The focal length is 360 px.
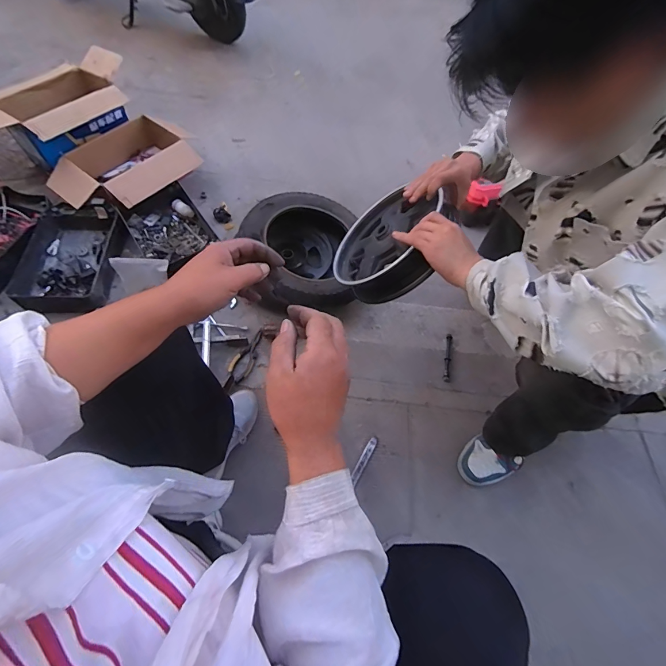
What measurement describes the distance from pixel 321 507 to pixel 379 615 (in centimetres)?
9.9

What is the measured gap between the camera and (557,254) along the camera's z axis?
1.999 feet

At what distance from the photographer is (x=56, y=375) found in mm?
327

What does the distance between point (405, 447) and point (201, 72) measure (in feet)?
6.143

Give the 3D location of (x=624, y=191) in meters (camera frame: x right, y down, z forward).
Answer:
(0.389, -0.189, 0.484)

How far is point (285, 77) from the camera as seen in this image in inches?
69.83

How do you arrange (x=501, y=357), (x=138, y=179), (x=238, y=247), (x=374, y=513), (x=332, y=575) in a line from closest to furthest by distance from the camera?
(x=332, y=575), (x=238, y=247), (x=374, y=513), (x=501, y=357), (x=138, y=179)

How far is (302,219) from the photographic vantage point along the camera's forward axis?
110.1 centimetres

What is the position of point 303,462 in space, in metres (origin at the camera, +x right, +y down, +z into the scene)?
(-0.025, 0.109, 0.306)

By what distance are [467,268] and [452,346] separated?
1.656ft

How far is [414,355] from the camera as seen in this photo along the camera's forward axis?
1.008 metres

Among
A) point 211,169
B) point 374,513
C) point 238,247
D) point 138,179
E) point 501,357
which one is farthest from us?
point 211,169

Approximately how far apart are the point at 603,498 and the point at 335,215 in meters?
1.020

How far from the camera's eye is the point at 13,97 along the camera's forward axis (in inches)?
47.77

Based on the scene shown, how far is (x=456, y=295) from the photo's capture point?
3.694ft

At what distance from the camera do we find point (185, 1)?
5.550 feet

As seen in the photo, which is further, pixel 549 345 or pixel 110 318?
pixel 549 345

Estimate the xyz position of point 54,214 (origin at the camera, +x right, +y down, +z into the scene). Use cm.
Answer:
(-86.2, -36.7, 112.2)

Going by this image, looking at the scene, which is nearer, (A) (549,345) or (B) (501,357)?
(A) (549,345)

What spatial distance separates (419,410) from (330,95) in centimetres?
155.1

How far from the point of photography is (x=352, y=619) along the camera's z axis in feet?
0.894

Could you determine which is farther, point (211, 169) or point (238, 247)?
point (211, 169)

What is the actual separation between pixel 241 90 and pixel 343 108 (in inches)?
18.19
